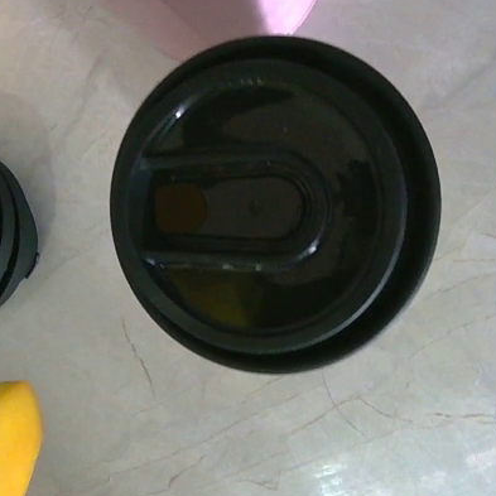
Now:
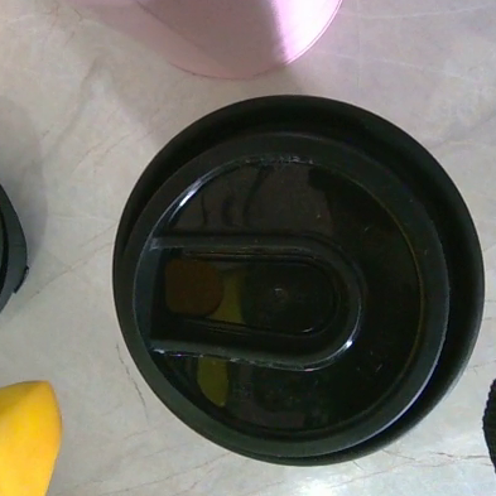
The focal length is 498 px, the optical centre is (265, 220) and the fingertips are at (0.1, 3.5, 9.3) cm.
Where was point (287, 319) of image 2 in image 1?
[263, 228]
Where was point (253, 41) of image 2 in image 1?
[236, 15]
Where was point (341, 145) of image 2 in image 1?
[303, 67]
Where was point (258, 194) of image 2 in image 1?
[232, 116]
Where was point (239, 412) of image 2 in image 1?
[223, 317]
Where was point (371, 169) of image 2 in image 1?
[329, 85]
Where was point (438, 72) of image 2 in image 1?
[413, 47]
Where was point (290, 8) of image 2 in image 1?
out of view
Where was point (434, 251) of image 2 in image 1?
[387, 152]
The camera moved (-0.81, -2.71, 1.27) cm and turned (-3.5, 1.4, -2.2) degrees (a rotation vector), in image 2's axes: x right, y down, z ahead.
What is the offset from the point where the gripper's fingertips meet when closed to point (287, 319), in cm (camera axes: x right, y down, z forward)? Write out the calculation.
Match in image 1: (263, 228)
Lens distortion: small
Without the rotation = (263, 228) rotated by (3.5, -1.4, 2.2) degrees = (251, 197)
Shift in y = 197 - 319 = -122 px
Pixels from centre = 197 - 220 = -23 px
Depth = (focal length × move down - pixels from centre × move ahead) / shift = (498 × (-2.71) - (-23) × 1.27) / (-122) = (-1349.58 - (-29.21)) / (-122) = -1320.37 / (-122) = 10.8 cm
Right of the camera = (x - centre x) × depth / focal length = (287 - 265) × 10.8 / 498 = 0.5 cm
Down from the camera = (y - centre y) × depth / focal length = (319 - 220) × 10.8 / 498 = 2.1 cm
From the fingertips = (right, down, depth) - fingertips = (0.5, 2.1, 10.8) - (0.1, 3.5, 9.3) = (0.4, -1.4, 1.5) cm
Would closing now pinch that exact spot? no
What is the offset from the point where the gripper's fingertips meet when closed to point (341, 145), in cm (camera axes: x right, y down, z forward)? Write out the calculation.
Match in image 1: (303, 67)
Lens distortion: small
Without the rotation = (303, 67) rotated by (3.5, -1.4, 2.2) degrees = (298, 35)
Shift in y = 35 - 145 = -110 px
Pixels from centre = 35 - 220 = -185 px
Depth = (focal length × move down - pixels from centre × move ahead) / shift = (498 × (-2.71) - (-185) × 1.27) / (-110) = (-1349.58 - (-234.95)) / (-110) = -1114.63 / (-110) = 10.1 cm
Right of the camera = (x - centre x) × depth / focal length = (341 - 265) × 10.1 / 498 = 1.5 cm
Down from the camera = (y - centre y) × depth / focal length = (145 - 220) × 10.1 / 498 = -1.5 cm
From the fingertips = (right, down, depth) - fingertips = (1.5, -1.5, 10.1) - (0.1, 3.5, 9.3) = (1.4, -5.0, 0.8) cm
Would closing now pinch that exact spot? no
